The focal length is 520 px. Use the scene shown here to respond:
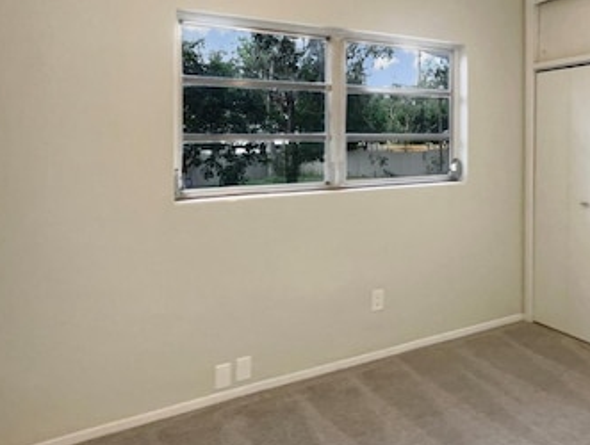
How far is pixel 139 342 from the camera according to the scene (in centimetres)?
272

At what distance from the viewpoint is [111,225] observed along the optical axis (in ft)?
8.58

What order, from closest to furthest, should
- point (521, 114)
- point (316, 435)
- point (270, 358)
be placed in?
point (316, 435), point (270, 358), point (521, 114)

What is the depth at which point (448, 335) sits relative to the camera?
3.44 metres

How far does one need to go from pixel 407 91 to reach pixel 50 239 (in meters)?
2.12

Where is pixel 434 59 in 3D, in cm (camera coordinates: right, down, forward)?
(95, -111, 337)

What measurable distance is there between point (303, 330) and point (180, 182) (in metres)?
1.05

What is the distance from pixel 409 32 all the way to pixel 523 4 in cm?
106

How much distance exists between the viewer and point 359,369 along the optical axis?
3.13 m

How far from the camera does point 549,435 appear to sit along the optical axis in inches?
88.8

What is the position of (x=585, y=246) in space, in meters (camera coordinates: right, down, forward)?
(1.92, 0.16, 3.14)

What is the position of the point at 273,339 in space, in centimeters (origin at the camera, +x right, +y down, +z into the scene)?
(-9, 64, 298)

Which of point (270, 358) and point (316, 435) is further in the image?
point (270, 358)

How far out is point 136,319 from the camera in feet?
8.87

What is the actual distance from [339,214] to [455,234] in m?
0.90

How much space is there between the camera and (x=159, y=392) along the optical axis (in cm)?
278

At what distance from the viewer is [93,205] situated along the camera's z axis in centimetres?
258

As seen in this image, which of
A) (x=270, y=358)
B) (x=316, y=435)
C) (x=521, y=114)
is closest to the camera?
(x=316, y=435)

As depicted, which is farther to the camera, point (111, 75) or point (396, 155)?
point (396, 155)

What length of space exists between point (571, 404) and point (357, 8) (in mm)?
2489

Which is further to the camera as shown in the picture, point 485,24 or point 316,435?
point 485,24

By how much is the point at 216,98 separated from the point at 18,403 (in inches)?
64.3

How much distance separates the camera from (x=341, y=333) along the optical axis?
3.14m
